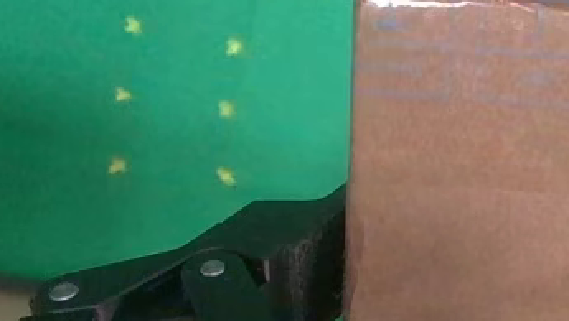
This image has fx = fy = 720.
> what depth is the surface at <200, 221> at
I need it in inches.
Maybe 21.8 in.
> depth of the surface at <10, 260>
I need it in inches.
I'd say 21.9 in.
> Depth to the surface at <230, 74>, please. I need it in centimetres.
It's roughly 55.4 cm from the lens.
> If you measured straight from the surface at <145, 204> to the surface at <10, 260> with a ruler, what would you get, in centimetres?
It comes to 9.7 cm.
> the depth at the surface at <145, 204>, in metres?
0.555 m, roughly.
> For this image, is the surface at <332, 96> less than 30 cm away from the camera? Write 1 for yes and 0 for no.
0
